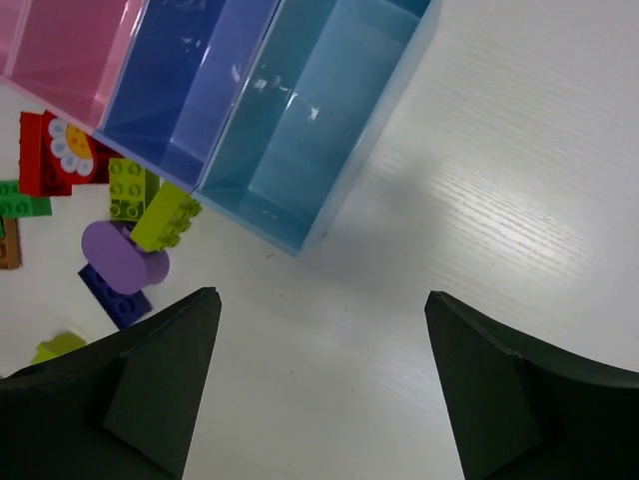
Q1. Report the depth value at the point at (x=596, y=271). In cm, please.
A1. 26.1 centimetres, roughly.

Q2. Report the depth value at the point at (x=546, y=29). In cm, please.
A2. 24.7 centimetres, roughly.

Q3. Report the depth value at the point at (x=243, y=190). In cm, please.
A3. 28.9 centimetres, roughly.

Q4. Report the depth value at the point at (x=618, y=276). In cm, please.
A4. 25.9 centimetres, roughly.

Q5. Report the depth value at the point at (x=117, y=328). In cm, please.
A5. 34.5 centimetres, roughly.

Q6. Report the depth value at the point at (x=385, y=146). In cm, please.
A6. 27.7 centimetres, roughly.

